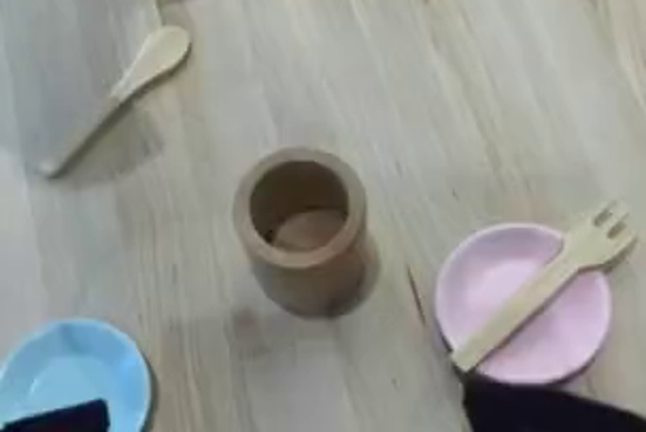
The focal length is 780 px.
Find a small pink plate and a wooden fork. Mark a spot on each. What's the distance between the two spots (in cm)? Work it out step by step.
Small pink plate: pixel (506, 252), depth ≈ 37.5 cm
Wooden fork: pixel (600, 241), depth ≈ 35.9 cm
Difference in the image plane ≈ 3.9 cm
Depth difference = 37.5 - 35.9 = 1.6 cm
Distance = sqrt(difference in the image plane^2 + depth difference^2) = sqrt(3.9^2 + 1.6^2) = 4.2 cm
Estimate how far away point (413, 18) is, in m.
0.429
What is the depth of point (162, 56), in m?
0.433
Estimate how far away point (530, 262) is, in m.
0.374
